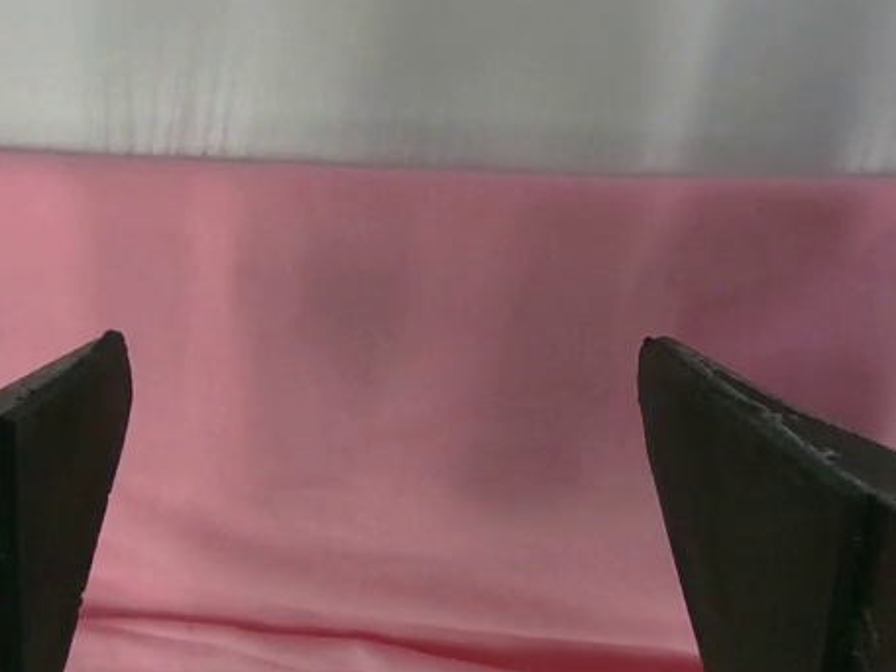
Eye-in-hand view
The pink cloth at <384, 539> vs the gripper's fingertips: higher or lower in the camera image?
In the camera image, the pink cloth at <384, 539> appears lower than the gripper's fingertips.
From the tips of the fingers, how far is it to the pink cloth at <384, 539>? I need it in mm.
Close to 55 mm.
